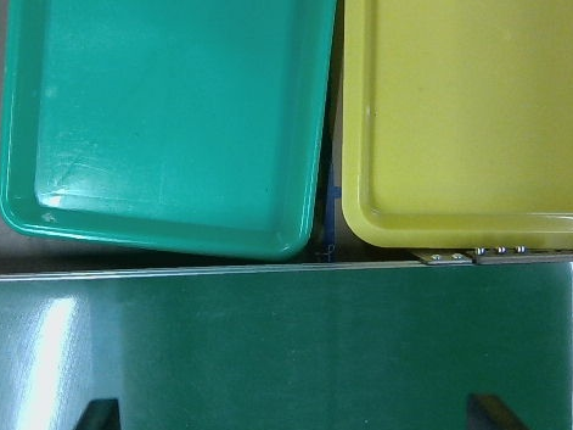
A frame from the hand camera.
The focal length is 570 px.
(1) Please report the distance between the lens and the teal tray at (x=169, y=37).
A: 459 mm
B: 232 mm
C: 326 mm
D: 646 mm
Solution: A
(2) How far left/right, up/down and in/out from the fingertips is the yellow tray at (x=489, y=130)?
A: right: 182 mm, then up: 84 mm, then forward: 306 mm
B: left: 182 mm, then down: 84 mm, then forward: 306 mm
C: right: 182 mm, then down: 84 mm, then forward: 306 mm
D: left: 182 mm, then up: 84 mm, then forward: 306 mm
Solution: A
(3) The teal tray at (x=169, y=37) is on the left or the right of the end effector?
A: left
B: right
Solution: A
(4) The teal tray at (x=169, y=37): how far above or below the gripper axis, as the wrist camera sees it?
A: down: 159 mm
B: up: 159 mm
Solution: B
